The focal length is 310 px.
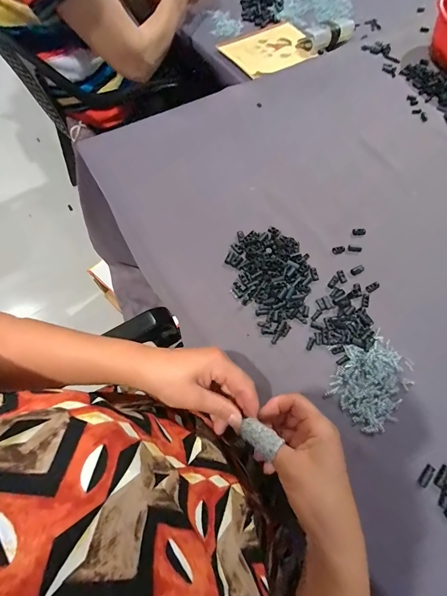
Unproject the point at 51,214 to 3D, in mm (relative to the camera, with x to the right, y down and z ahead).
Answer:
(-634, -309, 1131)

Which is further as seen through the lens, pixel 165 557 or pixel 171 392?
pixel 171 392

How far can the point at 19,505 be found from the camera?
166mm

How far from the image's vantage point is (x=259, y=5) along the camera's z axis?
0.796m

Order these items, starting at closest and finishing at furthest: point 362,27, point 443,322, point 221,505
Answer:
point 221,505, point 443,322, point 362,27

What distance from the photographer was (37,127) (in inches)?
53.04

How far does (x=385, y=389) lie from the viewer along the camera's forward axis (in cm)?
37.9

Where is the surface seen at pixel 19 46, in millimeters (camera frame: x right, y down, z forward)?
(-375, -463, 565)

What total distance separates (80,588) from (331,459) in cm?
20.2

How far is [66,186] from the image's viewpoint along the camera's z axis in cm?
111.7

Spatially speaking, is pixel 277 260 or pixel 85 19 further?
pixel 85 19

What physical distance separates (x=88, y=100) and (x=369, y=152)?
0.607 m

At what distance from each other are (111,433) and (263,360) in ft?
0.715

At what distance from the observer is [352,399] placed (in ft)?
1.215

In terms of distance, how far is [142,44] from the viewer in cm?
56.2

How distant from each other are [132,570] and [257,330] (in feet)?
0.882

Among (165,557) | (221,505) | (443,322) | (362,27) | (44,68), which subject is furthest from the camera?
(362,27)

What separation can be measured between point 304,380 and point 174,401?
0.558ft

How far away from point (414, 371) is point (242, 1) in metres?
0.985

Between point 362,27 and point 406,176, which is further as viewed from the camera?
point 362,27

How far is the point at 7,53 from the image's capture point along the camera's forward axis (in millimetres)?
578

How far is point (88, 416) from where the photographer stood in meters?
0.211

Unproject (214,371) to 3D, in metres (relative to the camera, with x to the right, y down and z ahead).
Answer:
(-0.009, 0.070, 0.294)
